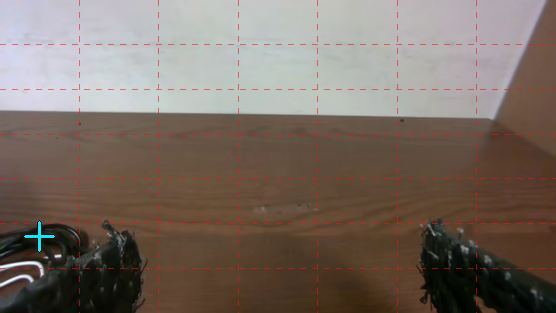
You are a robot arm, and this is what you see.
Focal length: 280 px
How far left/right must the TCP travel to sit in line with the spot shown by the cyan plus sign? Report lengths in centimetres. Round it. 25 to the left
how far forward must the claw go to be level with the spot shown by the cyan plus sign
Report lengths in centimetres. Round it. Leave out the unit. 16
